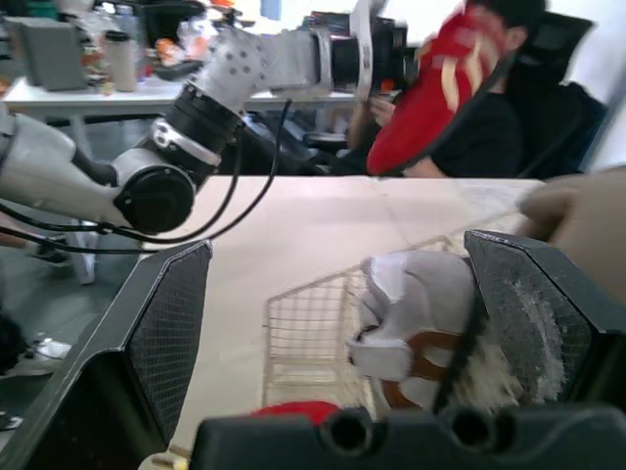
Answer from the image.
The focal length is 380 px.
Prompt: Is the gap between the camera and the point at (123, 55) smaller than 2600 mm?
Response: yes

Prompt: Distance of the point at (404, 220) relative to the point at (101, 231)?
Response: 481 mm

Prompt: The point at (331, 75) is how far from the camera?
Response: 331 mm

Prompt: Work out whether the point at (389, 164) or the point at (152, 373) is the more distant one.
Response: the point at (389, 164)

